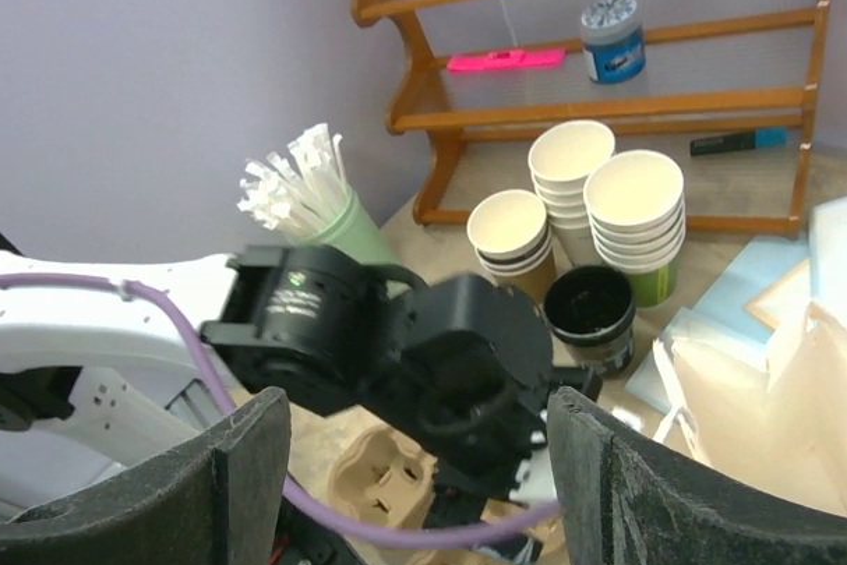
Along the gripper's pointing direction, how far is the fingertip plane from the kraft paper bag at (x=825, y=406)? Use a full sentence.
Along where the gripper points, the separation between its tips and the kraft paper bag is 4.9in.
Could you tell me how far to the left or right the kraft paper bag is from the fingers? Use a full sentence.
Compared with the fingertips, the kraft paper bag sits off to the side by 10.3in to the right.
